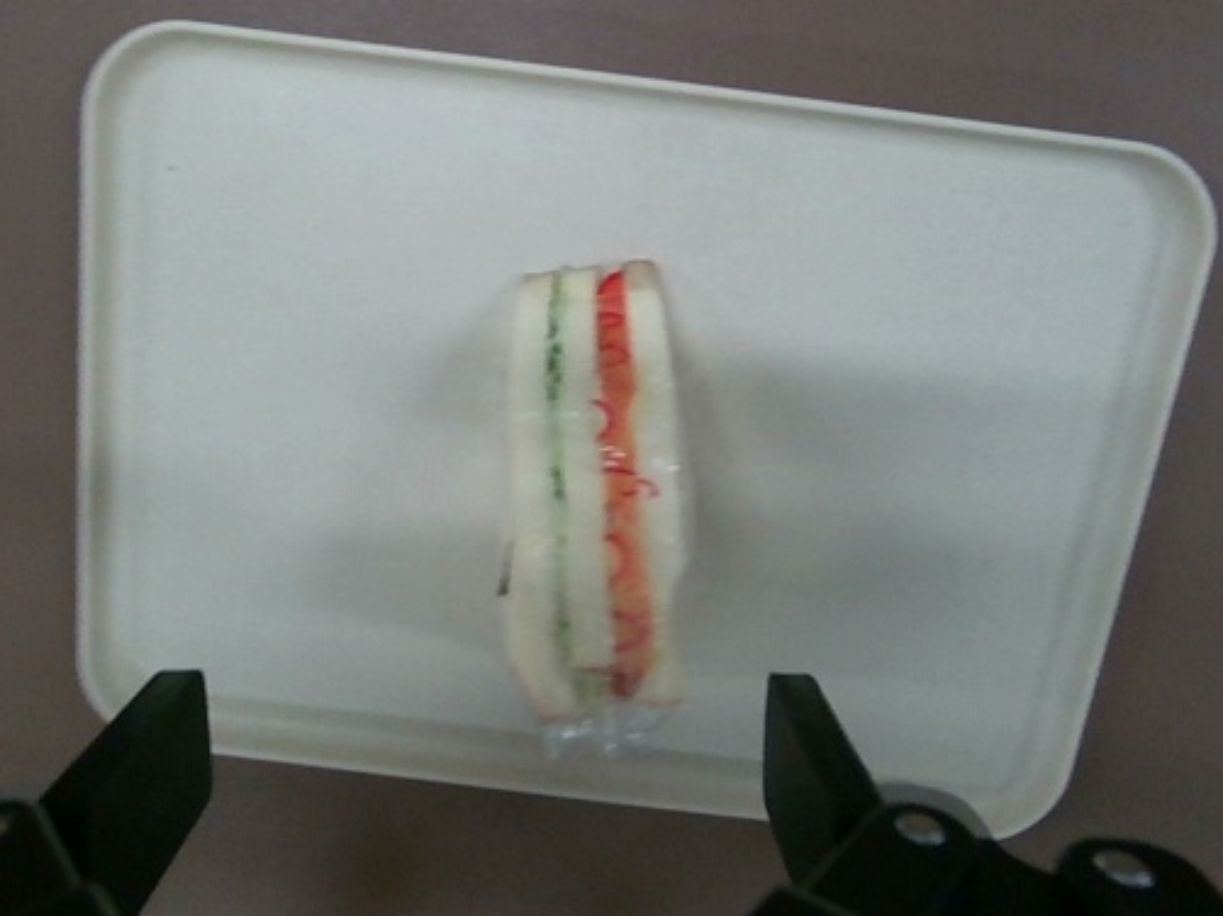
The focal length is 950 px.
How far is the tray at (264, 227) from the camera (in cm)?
34.4
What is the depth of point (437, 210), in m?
0.326
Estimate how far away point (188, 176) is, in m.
0.325
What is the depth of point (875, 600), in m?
0.353
